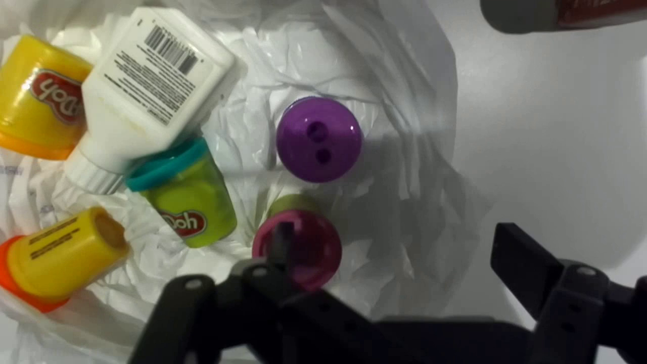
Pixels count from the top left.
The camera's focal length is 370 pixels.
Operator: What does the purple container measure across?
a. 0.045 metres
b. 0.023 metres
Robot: a
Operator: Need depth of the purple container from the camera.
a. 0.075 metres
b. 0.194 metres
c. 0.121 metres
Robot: b
